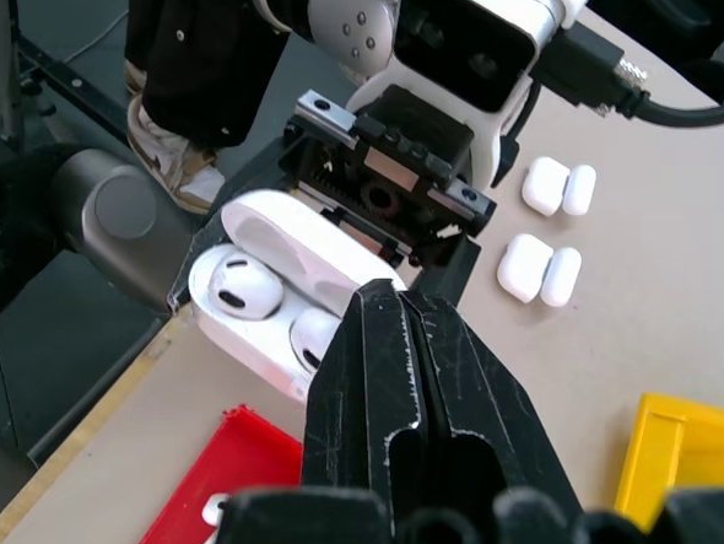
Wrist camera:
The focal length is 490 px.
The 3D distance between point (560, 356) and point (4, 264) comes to 439 mm.
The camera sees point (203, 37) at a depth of 650 mm.
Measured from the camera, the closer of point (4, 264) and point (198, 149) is point (4, 264).
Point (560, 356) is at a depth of 362 mm.
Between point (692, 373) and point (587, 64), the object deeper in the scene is point (692, 373).
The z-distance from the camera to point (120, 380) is 269 mm.
